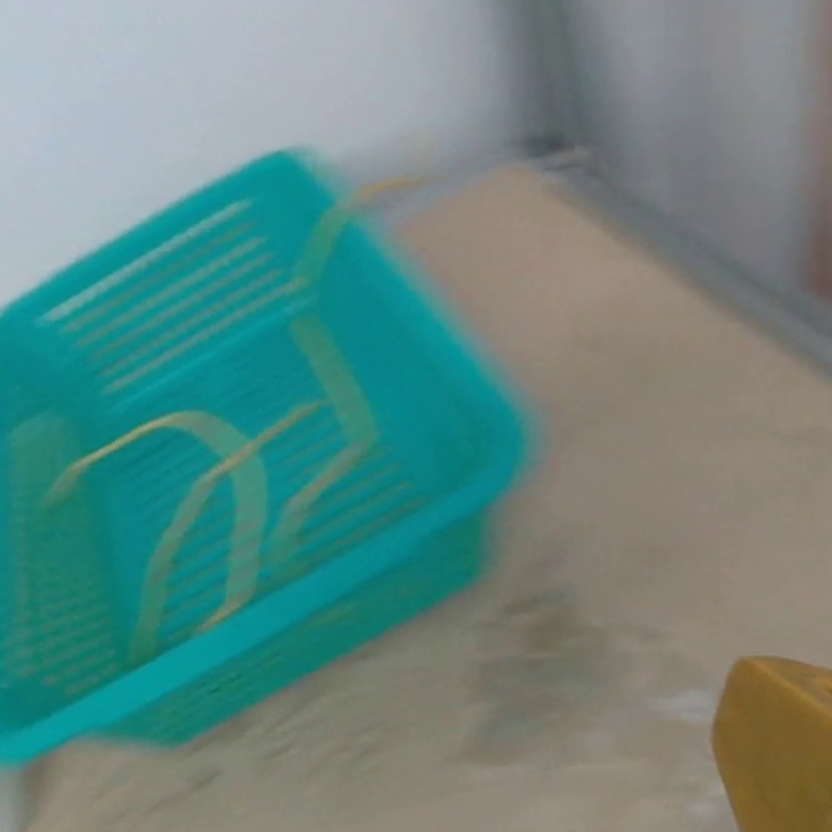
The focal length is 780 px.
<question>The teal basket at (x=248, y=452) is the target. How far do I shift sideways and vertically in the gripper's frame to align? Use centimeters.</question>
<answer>It's 4.9cm left and 17.8cm down.</answer>
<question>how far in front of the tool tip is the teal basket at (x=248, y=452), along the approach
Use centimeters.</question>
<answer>Around 37.1cm to go.</answer>
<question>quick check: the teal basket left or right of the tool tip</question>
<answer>left</answer>
